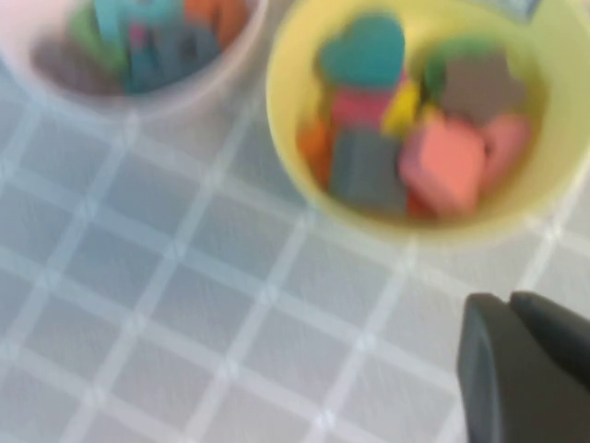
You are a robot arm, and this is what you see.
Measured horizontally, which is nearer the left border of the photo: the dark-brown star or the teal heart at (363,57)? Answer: The teal heart
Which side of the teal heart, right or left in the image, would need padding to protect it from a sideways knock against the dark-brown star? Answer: Right
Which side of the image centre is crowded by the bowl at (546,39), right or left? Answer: Right
